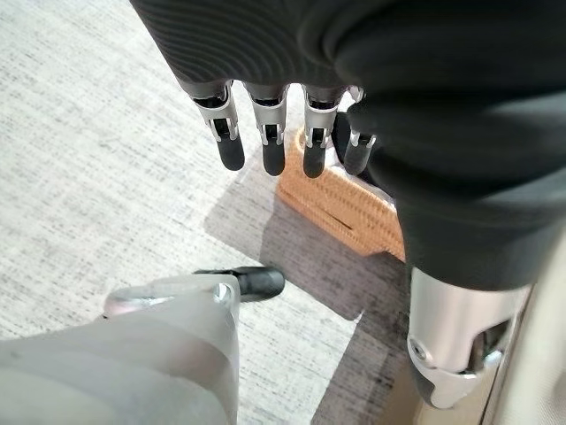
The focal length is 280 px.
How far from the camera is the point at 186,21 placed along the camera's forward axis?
68 mm

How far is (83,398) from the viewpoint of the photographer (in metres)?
0.117

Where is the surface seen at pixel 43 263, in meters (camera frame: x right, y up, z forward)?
(-0.441, -0.065, 0.492)

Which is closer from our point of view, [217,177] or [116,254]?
[116,254]

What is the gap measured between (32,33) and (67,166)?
1.071 feet

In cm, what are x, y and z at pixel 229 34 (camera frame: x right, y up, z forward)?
(-1.5, 4.9, 7.0)

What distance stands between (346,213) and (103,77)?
1.967ft

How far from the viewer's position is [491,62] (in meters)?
0.042

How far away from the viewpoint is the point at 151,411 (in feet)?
0.439

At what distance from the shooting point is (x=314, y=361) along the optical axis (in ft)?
1.851

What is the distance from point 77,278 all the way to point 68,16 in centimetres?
59.0

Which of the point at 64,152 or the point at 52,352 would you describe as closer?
the point at 52,352

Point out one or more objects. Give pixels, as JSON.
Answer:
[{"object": "basket", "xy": [349, 206]}]

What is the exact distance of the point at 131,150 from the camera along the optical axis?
576 mm

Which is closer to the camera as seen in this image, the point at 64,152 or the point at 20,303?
the point at 20,303

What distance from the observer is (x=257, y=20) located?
64mm

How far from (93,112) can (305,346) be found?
2.166ft

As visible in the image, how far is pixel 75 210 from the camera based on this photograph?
525mm
